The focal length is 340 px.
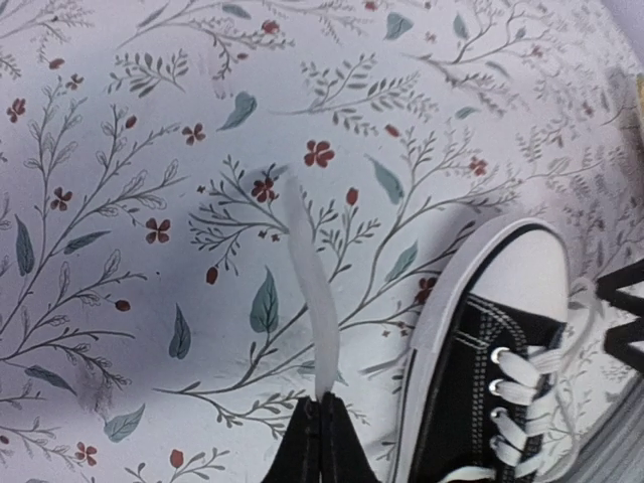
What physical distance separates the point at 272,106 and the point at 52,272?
0.15 meters

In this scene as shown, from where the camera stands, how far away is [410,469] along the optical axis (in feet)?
0.46

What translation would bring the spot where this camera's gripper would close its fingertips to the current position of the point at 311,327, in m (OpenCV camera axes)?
(-0.004, -0.007, 0.073)

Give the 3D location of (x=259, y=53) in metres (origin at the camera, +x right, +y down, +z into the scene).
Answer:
(-0.036, -0.110, 0.184)

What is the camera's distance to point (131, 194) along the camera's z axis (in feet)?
0.52

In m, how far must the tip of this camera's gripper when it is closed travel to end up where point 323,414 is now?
0.01

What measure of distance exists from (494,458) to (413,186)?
0.15m

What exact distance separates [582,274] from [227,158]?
263 millimetres

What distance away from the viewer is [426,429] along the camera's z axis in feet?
0.47

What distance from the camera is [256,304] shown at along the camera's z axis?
0.537 ft

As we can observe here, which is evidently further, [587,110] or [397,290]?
[587,110]

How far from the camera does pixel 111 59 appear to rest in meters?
0.17

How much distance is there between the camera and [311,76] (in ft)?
0.62

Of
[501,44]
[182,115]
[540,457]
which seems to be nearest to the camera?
[540,457]

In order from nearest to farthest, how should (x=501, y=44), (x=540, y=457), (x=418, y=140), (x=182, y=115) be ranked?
(x=540, y=457) → (x=182, y=115) → (x=418, y=140) → (x=501, y=44)

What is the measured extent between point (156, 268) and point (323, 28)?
0.580 ft

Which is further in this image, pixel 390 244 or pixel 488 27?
pixel 488 27

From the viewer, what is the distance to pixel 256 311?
6.42 inches

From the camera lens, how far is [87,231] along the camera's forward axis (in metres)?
0.15

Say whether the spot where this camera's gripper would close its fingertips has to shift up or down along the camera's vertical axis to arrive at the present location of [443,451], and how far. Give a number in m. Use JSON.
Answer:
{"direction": "down", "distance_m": 0.055}

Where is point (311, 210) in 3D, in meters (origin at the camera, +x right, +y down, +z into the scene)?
(-0.004, -0.013, 0.176)

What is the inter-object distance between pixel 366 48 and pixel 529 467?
10.13 inches

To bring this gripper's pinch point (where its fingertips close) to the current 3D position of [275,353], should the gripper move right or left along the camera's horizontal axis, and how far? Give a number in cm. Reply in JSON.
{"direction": "left", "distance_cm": 2.2}

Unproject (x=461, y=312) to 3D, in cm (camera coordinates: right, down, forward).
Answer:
(6.8, 3.6, 15.2)

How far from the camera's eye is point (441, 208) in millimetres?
191

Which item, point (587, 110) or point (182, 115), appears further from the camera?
point (587, 110)
